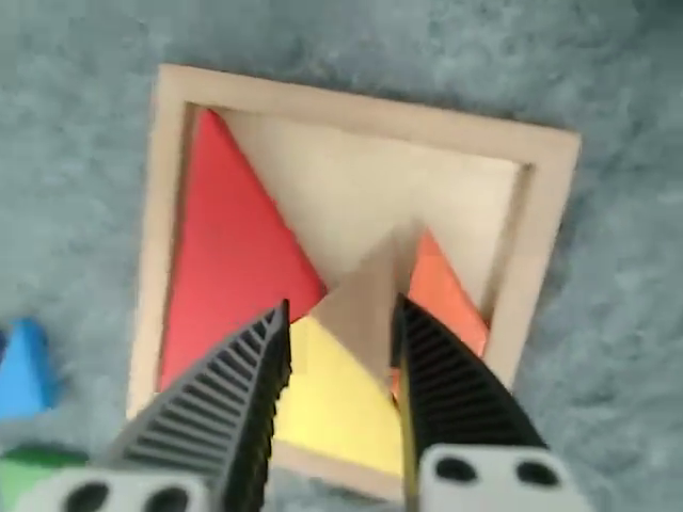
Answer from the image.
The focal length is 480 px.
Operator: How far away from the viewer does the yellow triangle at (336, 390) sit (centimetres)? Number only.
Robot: 15.2
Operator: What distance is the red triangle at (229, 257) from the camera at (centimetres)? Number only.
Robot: 15.1
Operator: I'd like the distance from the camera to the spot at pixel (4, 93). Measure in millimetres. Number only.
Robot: 167
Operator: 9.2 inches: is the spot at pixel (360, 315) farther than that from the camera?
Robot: no
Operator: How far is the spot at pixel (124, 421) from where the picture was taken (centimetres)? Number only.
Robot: 18.2
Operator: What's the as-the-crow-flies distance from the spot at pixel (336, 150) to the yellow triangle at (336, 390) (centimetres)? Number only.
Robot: 7.5
